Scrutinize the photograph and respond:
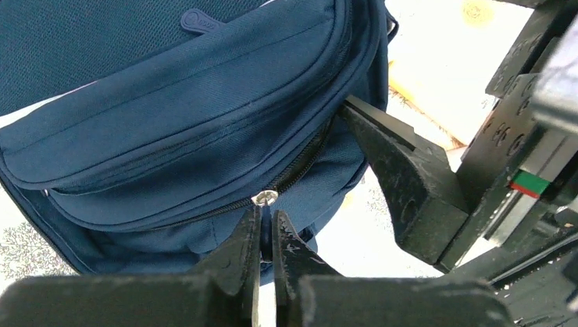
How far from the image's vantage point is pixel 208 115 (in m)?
0.174

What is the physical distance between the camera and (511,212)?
100 mm

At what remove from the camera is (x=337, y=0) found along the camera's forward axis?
0.584ft

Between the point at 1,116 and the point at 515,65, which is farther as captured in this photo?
the point at 1,116

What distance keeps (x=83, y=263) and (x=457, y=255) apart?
252 millimetres

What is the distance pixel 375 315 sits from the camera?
3.2 cm

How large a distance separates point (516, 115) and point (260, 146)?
11.6 cm

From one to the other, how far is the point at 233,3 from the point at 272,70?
0.046 meters

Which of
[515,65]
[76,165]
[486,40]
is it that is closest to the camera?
[515,65]

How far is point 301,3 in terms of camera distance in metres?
0.178

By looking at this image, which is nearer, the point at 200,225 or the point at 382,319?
the point at 382,319

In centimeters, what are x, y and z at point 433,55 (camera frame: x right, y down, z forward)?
(15.2, -11.4, 36.3)

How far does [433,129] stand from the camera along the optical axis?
1.168 feet

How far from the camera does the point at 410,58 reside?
1.178ft

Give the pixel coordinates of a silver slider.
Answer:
[265, 197]

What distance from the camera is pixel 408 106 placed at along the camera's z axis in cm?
35.4

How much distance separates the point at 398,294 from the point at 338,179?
174 millimetres

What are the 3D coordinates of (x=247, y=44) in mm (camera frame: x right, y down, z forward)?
(-22, -63, 177)
